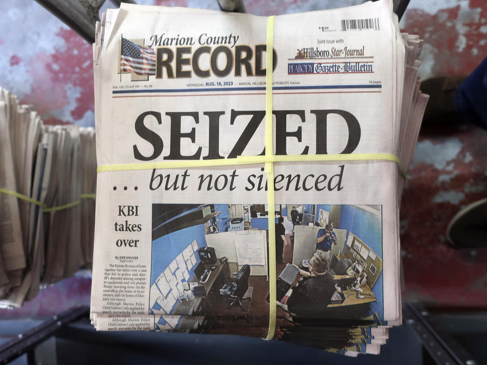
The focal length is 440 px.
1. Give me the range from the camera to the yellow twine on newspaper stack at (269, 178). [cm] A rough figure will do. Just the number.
41
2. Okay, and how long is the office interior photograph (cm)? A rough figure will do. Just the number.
22
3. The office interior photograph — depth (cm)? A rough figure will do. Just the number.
42
